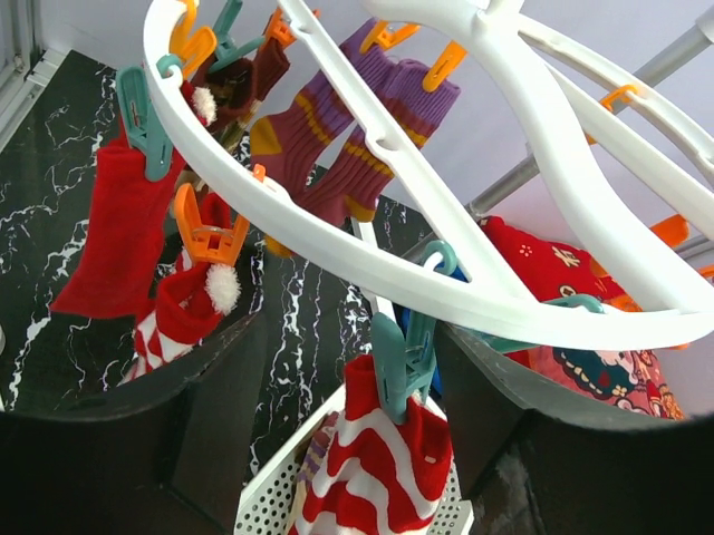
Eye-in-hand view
the teal clip seen at (x=402, y=363) range from camera	149 millimeters
the spot at (x=131, y=331) depth value	505 millimeters
greater camera distance (the spot at (x=443, y=457), the spot at (x=117, y=110))	the spot at (x=117, y=110)
